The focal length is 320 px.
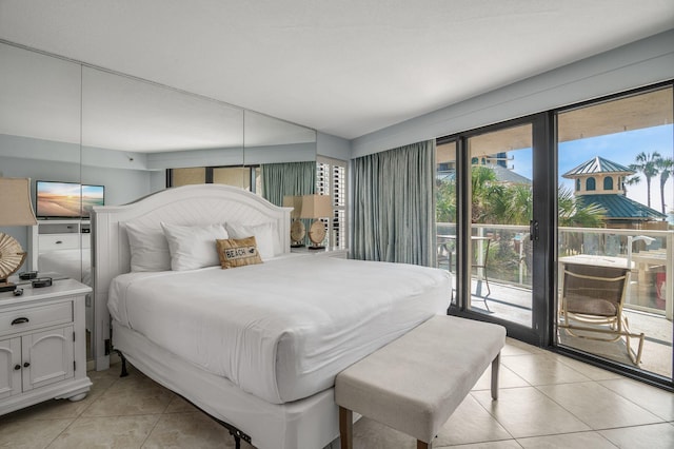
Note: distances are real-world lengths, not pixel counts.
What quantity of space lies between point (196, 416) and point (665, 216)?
3.43m

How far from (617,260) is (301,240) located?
10.8 ft

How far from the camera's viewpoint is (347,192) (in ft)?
17.3

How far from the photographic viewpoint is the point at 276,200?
405cm

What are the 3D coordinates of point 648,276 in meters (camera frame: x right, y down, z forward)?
(2.36, 0.40, 2.43)

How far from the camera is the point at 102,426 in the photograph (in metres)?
1.84

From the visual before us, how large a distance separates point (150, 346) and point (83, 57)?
2.24 meters

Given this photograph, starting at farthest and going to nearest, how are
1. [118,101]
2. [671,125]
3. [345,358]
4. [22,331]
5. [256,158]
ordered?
1. [256,158]
2. [118,101]
3. [671,125]
4. [22,331]
5. [345,358]

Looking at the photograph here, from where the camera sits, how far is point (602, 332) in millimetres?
2678

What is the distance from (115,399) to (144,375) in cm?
34

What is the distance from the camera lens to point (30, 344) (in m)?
1.89

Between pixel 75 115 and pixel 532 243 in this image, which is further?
pixel 532 243

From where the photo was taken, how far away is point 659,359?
2.39 m

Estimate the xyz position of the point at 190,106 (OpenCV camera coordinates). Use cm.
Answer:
(-147, -117, 321)

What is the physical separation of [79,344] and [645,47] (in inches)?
172

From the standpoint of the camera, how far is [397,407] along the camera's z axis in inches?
50.3

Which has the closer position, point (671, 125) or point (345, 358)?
point (345, 358)

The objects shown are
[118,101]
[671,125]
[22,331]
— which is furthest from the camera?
[118,101]

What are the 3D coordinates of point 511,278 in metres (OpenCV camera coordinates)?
(1.80, 0.56, 3.30)

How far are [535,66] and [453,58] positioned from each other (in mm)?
760

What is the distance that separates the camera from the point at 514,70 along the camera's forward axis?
2.74 m

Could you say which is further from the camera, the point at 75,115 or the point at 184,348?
the point at 75,115

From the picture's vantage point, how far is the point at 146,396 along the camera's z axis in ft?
7.05
